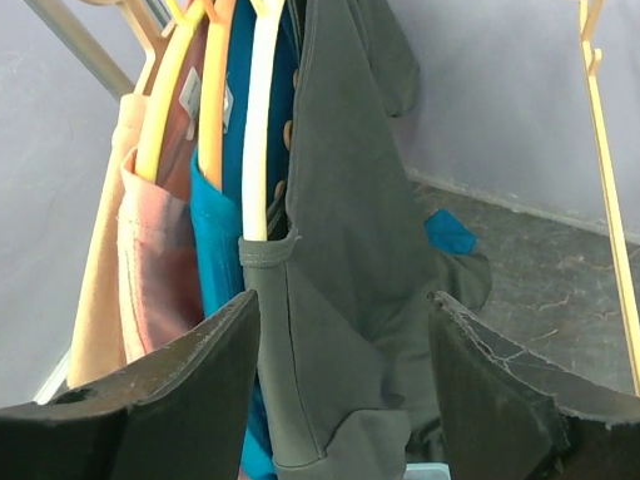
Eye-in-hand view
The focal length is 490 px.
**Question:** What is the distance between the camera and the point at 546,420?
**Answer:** 0.06m.

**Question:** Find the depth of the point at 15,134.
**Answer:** 0.68m.

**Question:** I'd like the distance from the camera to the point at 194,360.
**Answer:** 0.09m.

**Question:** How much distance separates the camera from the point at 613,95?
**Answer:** 0.45m.

